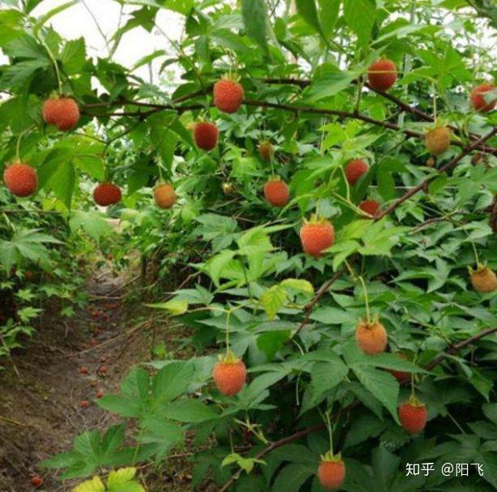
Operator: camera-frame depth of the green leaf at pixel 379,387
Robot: around 0.583 meters
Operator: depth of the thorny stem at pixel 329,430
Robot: around 0.628 meters
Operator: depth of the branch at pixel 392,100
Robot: around 0.604 meters
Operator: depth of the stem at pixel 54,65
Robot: around 0.545 meters
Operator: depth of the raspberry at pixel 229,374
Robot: around 0.565 meters
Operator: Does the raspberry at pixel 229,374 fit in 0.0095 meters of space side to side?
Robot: no
